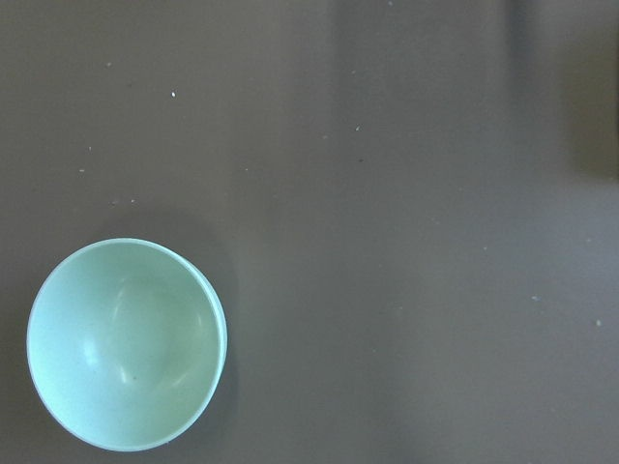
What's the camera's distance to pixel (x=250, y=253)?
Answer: 33.4 centimetres.
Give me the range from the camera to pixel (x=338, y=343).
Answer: 32.1 centimetres.
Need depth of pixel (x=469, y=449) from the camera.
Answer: 30.5 centimetres.
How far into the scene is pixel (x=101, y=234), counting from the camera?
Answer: 35.4 centimetres.
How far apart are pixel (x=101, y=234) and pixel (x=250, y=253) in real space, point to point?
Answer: 12.3 centimetres.
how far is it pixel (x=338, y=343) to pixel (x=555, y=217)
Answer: 17.2 centimetres.
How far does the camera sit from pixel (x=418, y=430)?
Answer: 31.0 centimetres.
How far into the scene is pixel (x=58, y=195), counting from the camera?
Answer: 35.9 centimetres.
